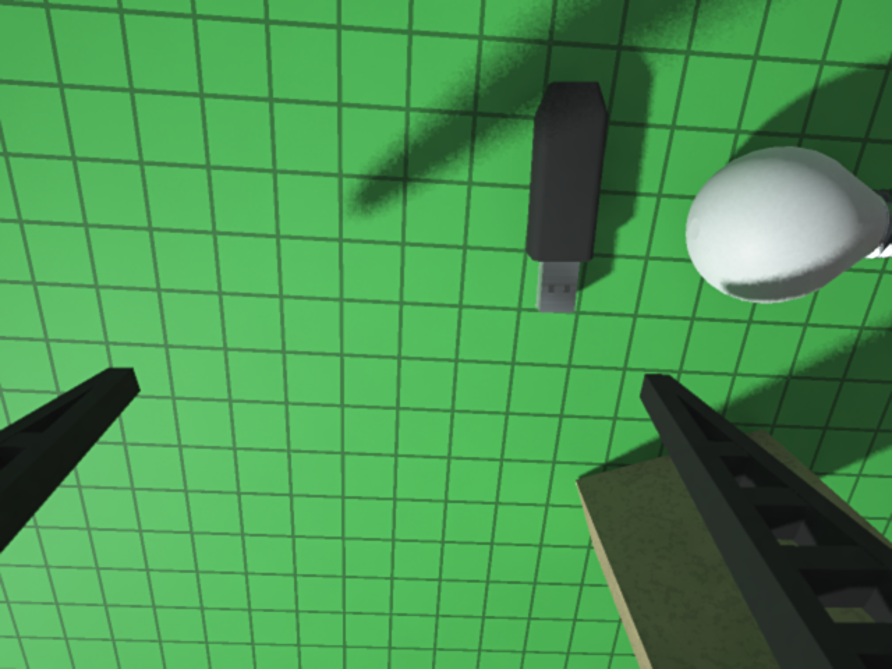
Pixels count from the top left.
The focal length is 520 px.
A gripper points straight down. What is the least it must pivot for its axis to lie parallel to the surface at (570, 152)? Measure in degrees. 90 degrees.
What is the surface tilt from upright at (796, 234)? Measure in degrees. 74 degrees.
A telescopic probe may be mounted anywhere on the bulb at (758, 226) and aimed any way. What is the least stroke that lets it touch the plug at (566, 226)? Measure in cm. 1.9 cm.
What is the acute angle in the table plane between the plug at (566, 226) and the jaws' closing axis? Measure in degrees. 90 degrees.
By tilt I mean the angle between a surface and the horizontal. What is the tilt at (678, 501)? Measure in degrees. 90 degrees.
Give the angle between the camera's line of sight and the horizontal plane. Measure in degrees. 69 degrees.
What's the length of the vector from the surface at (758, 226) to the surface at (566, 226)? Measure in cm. 3.5 cm.
